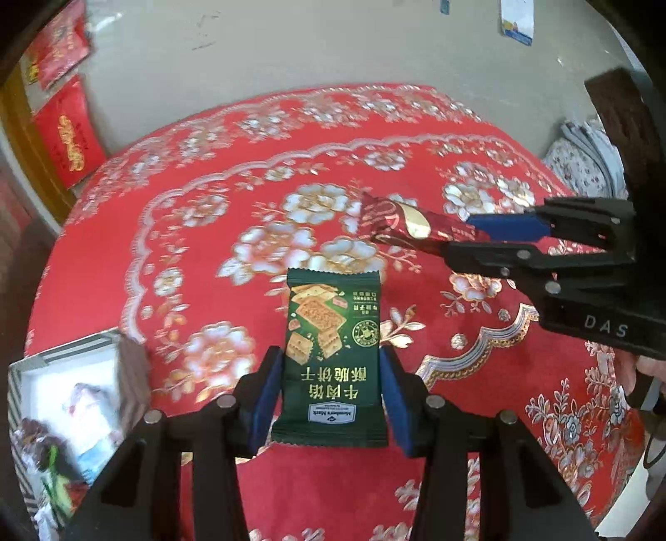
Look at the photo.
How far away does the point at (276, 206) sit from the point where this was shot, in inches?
8.6 in
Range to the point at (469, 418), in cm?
7.1 cm
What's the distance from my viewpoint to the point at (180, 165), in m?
0.277 m
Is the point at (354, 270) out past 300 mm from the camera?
no
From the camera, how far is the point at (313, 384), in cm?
11.1 cm
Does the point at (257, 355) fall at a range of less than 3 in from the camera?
no
